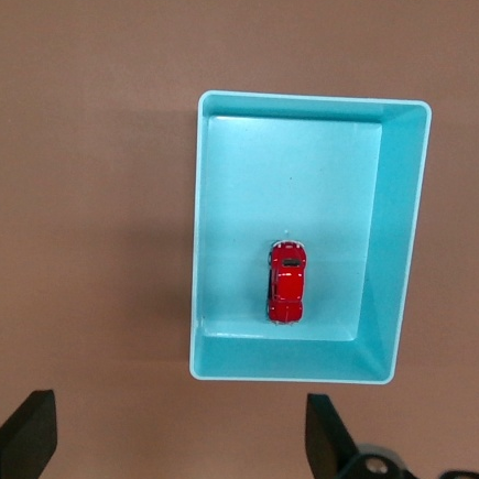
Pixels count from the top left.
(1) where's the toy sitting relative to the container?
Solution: The red toy car is inside the light blue bin.
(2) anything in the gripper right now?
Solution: No, nothing between the jaws
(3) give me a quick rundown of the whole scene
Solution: A light blue rectangular bin sits on a plain brown surface, with a small red toy car inside it. Dark gripper fingers show at the bottom edge of the frame, and nothing else is on the surface in view.
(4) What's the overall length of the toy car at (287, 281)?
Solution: Around 10.1 cm
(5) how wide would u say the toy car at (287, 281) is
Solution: Around 4.2 cm
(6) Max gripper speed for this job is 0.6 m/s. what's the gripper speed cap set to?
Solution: 0.6 m/s
